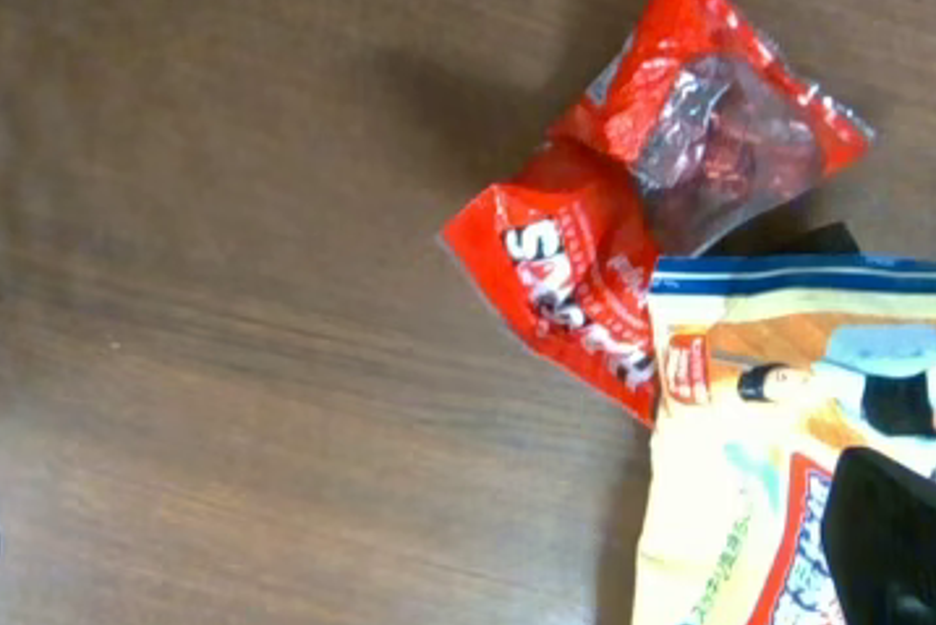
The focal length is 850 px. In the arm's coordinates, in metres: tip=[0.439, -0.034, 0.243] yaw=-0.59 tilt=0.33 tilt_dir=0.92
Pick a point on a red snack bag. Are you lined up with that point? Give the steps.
Red snack bag: at (702, 137)
Where the gripper would land: (398, 207)
Offset right in the picture ≈ 0.110 m
Offset up in the picture ≈ 0.032 m
Picture right, in the arm's axes = (cos(yaw), sin(yaw)) = (cos(-0.59), sin(-0.59)) = (0.831, -0.556)
Picture up, in the arm's axes = (-sin(yaw), cos(yaw)) = (0.556, 0.831)
Move = offset right × picture right + offset up × picture up = 0.110 × (0.831, -0.556) + 0.032 × (0.556, 0.831) = (0.109, -0.035) m
Target = tip + move = (0.439, -0.034) + (0.109, -0.035) = (0.548, -0.069) m
Distance to move = √(0.109² + (-0.035)²) = 0.114 m
Lined up (within 0.02 m)? 0.114 ≥ 0.02, so no
